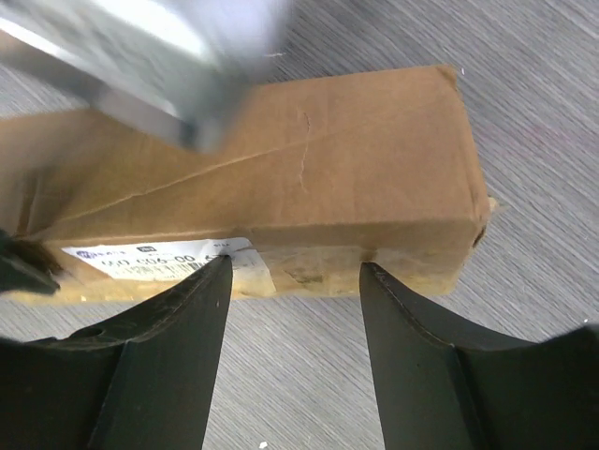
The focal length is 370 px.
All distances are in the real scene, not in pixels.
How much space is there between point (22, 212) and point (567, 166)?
0.854 feet

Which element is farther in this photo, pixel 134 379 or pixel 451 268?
pixel 451 268

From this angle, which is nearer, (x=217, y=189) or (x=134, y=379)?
(x=134, y=379)

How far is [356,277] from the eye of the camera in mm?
155

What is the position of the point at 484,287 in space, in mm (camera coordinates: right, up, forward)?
(104, -35, 206)

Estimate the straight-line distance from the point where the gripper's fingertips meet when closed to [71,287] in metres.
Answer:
0.105

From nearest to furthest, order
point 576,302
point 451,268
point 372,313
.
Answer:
1. point 372,313
2. point 451,268
3. point 576,302

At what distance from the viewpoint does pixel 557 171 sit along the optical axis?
0.197 metres

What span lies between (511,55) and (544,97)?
1.12 inches

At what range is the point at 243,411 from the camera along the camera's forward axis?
0.232 metres

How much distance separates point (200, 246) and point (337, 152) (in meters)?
0.061

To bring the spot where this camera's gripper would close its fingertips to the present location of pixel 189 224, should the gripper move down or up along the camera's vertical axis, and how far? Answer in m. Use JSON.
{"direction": "up", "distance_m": 0.018}

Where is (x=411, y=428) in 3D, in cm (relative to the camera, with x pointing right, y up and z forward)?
(2.5, -4.6, 8.2)

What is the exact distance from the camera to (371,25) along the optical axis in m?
0.205

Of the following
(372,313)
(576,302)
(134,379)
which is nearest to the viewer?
(134,379)

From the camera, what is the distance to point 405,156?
0.431 feet

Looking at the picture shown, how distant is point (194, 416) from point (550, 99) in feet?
0.734

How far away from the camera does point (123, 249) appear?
0.138 metres

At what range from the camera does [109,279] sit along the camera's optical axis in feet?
0.526

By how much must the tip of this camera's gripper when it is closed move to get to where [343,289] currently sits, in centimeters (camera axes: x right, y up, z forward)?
(2.2, -1.1, 1.6)

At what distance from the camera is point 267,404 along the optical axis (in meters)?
0.229

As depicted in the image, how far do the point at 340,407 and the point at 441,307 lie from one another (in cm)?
15.7

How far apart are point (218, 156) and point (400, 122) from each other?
2.77 inches

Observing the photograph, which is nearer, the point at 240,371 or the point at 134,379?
the point at 134,379

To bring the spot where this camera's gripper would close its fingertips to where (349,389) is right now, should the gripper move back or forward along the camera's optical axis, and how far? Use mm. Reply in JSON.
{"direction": "forward", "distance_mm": 72}

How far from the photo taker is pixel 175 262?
147 mm

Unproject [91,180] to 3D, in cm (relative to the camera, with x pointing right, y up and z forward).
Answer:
(-8.3, 1.7, 14.4)
